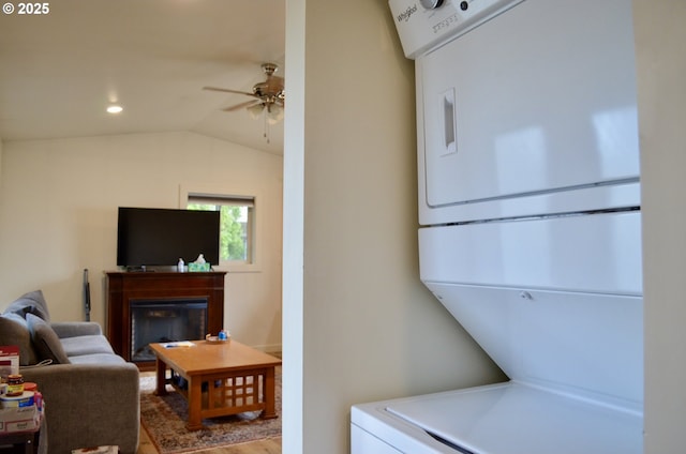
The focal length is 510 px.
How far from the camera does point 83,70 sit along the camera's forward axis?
3.49 m

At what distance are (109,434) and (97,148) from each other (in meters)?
3.66

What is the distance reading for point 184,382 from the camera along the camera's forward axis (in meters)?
4.22

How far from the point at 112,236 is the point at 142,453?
3.12m

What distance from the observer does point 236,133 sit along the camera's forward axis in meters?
5.95

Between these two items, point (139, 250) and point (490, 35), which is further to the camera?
point (139, 250)

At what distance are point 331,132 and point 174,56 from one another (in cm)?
275

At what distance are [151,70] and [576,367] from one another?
352cm

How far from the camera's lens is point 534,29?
37.0 inches

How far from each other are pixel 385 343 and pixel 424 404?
0.17 meters

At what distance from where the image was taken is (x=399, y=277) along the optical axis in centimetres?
127

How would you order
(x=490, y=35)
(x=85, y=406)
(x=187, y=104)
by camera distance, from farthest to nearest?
1. (x=187, y=104)
2. (x=85, y=406)
3. (x=490, y=35)

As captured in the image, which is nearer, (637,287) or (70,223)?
(637,287)

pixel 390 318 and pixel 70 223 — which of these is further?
pixel 70 223

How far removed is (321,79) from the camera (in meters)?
1.17

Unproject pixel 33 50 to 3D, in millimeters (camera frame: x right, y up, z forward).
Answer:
(-1848, 1054, 3037)

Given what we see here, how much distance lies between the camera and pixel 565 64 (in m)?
0.88

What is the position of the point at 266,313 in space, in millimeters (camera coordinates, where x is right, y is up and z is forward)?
(-975, -1098, 6465)

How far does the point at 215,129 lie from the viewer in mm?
5887

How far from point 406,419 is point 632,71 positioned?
761 mm

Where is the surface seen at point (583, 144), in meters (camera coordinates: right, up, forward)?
(0.40, 0.14, 0.85)

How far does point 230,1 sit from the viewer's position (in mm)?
2807

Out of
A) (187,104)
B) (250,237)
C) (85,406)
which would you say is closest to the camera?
(85,406)
